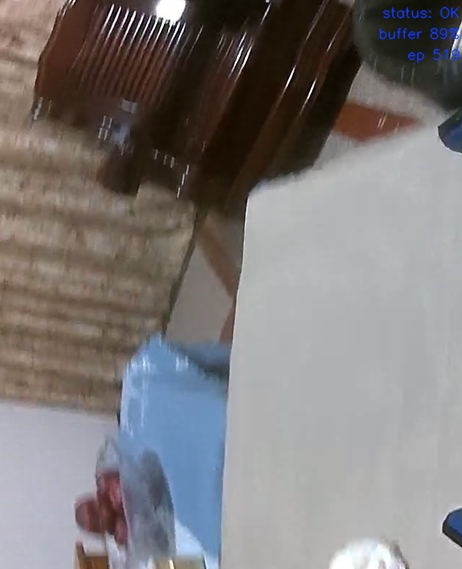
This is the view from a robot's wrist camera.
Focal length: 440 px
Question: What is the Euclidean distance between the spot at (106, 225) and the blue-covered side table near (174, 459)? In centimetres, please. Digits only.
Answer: 165.7

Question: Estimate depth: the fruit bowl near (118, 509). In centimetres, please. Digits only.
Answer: 66.8

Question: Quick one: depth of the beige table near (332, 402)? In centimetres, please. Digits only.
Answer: 35.8

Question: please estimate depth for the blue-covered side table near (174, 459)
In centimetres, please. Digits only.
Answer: 67.6

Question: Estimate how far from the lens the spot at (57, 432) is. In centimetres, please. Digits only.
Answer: 225.3

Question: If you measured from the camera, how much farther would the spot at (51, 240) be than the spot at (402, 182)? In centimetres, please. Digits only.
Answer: 173.9

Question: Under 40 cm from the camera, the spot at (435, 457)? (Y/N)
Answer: Y

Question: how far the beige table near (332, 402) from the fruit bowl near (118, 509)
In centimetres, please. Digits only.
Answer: 50.8

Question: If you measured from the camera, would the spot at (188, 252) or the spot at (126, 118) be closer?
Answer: spot at (126, 118)

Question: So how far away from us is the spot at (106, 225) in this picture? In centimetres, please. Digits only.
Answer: 213.5

